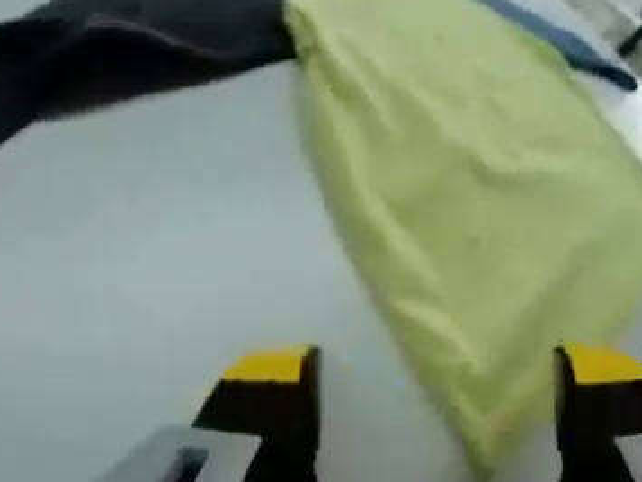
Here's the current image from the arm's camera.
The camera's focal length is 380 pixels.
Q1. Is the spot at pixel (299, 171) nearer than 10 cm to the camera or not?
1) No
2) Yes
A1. 1

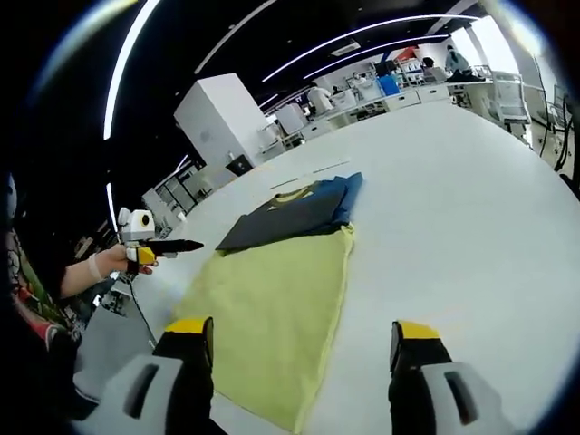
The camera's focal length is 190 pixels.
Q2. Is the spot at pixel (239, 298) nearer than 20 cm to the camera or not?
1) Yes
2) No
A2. 2

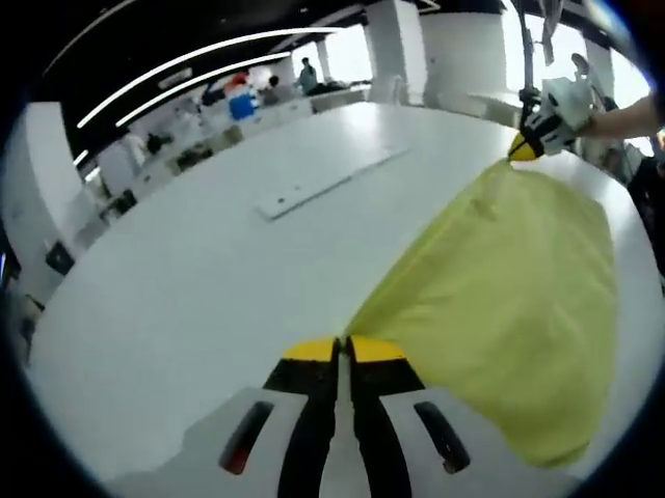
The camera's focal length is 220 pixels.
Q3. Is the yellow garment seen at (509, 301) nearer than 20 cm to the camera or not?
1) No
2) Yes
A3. 2

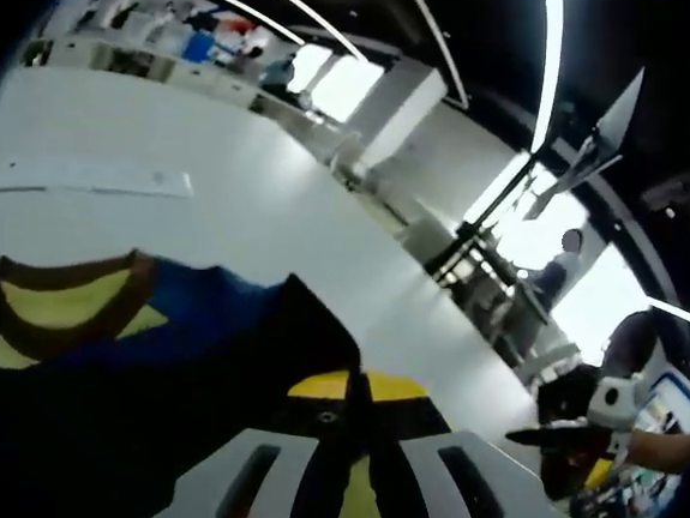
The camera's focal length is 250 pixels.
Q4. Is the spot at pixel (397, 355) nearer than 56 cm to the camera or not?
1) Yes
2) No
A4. 1

